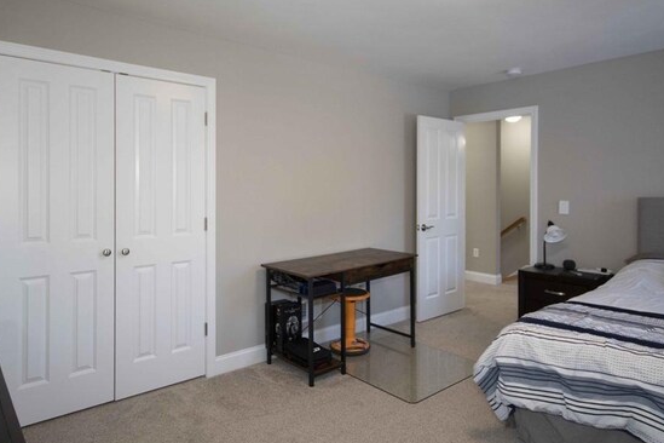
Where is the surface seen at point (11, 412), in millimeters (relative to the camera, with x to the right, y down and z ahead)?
(-744, 442, 1009)

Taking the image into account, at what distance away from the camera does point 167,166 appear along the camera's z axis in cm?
296

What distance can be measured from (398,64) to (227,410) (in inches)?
119

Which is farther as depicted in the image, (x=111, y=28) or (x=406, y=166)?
(x=406, y=166)

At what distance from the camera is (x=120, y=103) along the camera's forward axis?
9.01 feet

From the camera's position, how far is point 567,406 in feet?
6.74

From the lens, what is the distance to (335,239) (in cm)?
397

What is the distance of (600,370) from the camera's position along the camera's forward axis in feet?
6.51

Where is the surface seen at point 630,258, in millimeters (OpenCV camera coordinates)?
(2423, 303, 3798)

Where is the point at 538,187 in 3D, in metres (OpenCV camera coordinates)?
(1.95, -0.32, 4.41)

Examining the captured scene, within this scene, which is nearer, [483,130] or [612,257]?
[612,257]

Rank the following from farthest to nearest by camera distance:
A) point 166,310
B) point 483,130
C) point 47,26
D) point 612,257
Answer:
point 483,130 > point 612,257 > point 166,310 > point 47,26

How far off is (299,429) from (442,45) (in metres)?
2.83

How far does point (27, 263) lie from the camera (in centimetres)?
245

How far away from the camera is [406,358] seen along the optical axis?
141 inches

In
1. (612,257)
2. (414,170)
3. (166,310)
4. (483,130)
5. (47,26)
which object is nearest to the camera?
(47,26)

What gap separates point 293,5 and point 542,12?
60.3 inches

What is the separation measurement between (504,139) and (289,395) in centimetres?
522

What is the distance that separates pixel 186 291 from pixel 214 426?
953 mm

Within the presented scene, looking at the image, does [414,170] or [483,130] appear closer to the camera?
[414,170]

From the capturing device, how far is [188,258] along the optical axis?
307cm

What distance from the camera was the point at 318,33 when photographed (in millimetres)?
3122

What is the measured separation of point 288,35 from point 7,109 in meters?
1.76
